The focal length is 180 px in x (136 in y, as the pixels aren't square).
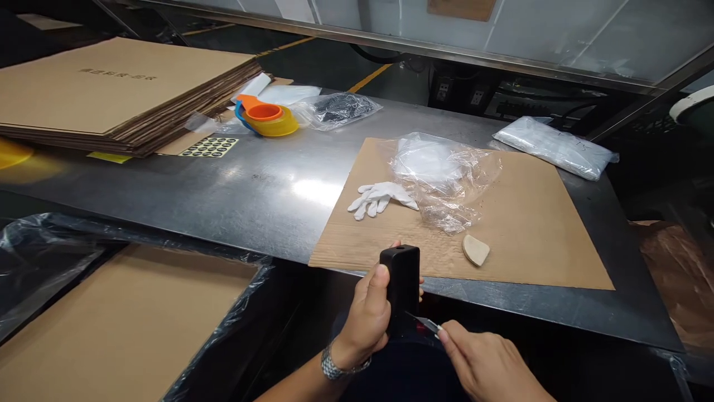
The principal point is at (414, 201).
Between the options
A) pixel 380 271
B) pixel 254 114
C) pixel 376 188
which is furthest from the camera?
pixel 254 114

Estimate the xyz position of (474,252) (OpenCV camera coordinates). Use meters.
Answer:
(0.109, 0.123, 0.322)

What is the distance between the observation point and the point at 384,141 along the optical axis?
486mm

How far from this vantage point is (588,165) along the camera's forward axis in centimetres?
46.7

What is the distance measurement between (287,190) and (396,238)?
0.903ft

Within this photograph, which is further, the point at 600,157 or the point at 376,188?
the point at 600,157

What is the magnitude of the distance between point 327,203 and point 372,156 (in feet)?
0.634

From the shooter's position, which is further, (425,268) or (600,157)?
(600,157)

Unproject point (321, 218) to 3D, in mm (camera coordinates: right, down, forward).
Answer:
(-186, 47, 354)

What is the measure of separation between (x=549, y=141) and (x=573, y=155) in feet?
0.269

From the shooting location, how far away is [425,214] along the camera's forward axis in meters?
0.343

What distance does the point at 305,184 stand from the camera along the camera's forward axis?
1.302 ft

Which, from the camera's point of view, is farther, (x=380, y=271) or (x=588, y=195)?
(x=588, y=195)

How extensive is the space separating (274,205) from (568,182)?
71.3 cm

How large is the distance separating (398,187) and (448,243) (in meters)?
0.184

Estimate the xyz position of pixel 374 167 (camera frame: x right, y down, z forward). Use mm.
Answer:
(-97, -109, 433)

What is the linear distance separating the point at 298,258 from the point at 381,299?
21.6 cm

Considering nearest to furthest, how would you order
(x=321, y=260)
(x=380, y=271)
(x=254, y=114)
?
1. (x=380, y=271)
2. (x=321, y=260)
3. (x=254, y=114)

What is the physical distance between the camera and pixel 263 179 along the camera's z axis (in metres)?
0.395

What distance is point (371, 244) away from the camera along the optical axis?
327mm

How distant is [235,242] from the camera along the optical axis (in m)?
0.321

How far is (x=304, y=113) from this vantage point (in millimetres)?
491

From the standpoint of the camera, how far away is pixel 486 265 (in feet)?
1.063
